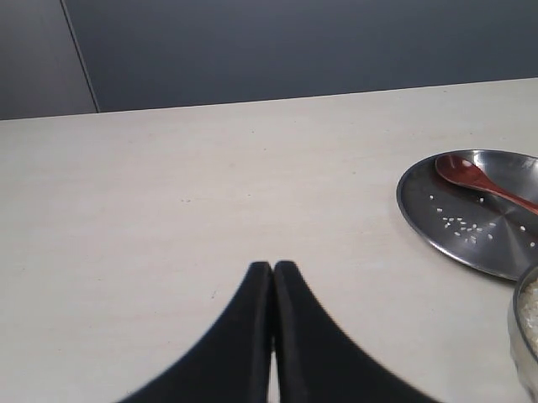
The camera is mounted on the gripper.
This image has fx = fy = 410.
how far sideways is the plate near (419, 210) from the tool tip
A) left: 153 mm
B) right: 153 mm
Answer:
B)
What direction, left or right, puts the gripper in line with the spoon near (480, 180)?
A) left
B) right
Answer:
B)
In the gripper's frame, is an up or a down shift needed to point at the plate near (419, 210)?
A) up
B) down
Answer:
B)
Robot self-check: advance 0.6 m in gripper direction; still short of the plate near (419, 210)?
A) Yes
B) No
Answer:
B)
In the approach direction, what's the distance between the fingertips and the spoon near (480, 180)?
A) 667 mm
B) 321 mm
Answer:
B)
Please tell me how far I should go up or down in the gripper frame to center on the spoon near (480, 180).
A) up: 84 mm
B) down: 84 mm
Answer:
B)
